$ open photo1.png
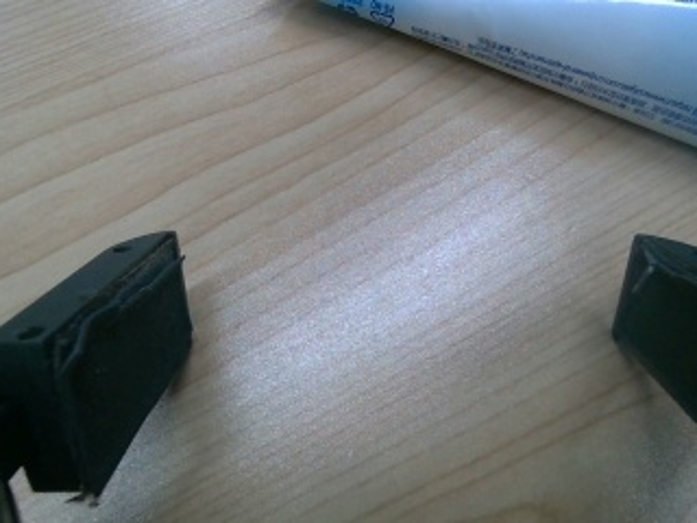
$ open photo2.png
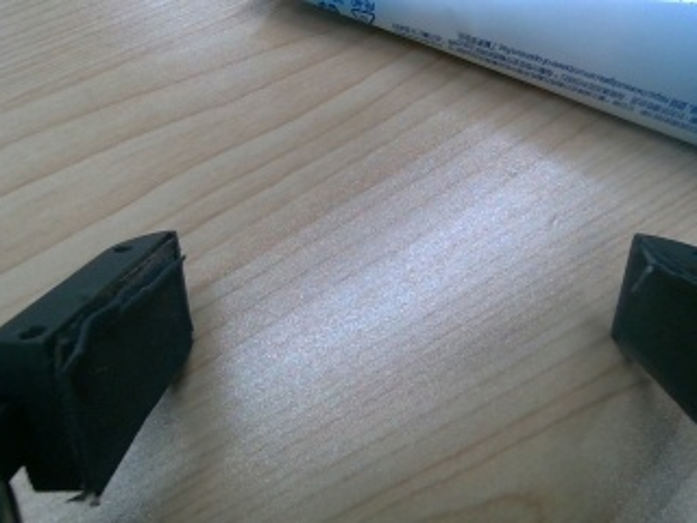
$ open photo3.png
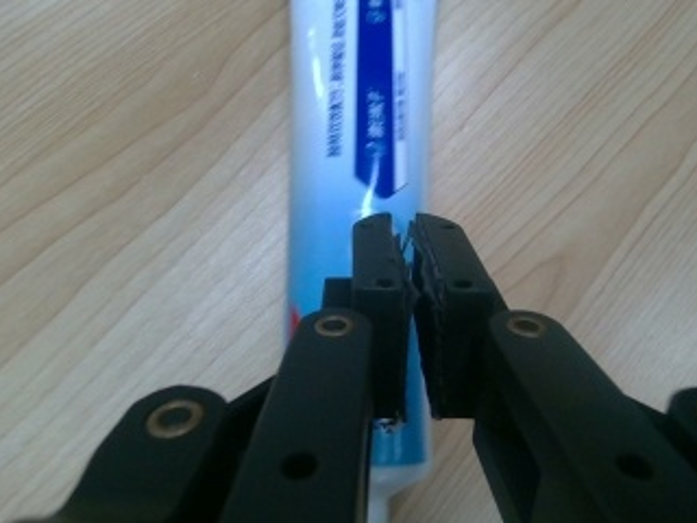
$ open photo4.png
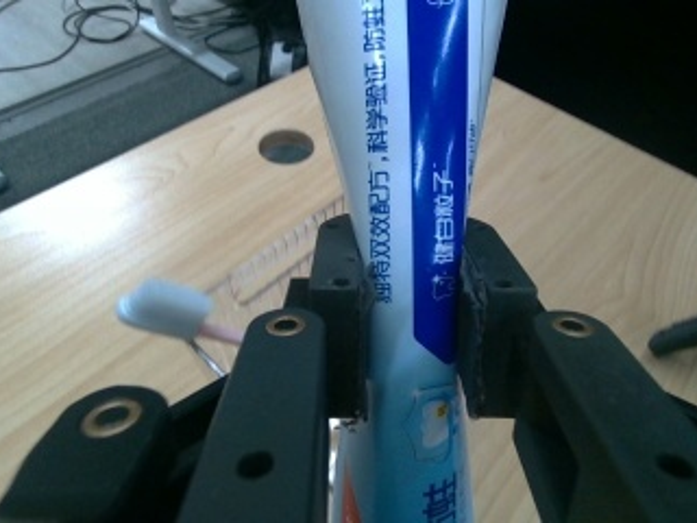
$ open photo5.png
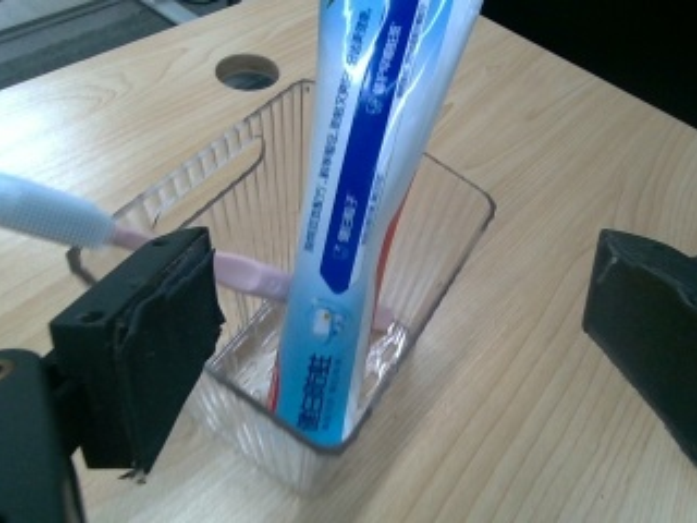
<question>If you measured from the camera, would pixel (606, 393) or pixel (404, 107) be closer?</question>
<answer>Pixel (404, 107)</answer>
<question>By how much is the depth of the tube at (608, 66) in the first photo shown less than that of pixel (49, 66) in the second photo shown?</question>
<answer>26 millimetres</answer>
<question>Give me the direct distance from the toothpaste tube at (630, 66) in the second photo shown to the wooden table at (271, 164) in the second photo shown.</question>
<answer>Approximately 88 millimetres</answer>
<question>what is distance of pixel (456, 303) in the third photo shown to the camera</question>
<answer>Approximately 80 millimetres</answer>
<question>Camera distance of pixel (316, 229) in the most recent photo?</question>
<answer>Approximately 159 millimetres</answer>
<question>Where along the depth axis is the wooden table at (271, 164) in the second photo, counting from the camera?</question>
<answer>Approximately 119 millimetres</answer>
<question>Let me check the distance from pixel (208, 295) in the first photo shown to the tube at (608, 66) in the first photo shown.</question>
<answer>Approximately 106 millimetres</answer>
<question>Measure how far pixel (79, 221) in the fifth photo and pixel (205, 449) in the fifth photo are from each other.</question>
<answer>Approximately 131 millimetres</answer>
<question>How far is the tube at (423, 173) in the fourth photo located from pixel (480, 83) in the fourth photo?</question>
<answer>Approximately 19 millimetres</answer>
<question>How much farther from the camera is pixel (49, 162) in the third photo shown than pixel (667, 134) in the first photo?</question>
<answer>40 millimetres</answer>
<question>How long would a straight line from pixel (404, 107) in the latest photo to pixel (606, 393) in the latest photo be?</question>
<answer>Approximately 195 millimetres</answer>
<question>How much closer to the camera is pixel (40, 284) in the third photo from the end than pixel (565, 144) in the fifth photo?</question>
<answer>220 millimetres</answer>
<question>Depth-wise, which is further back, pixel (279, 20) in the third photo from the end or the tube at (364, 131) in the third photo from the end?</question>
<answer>Pixel (279, 20) in the third photo from the end</answer>
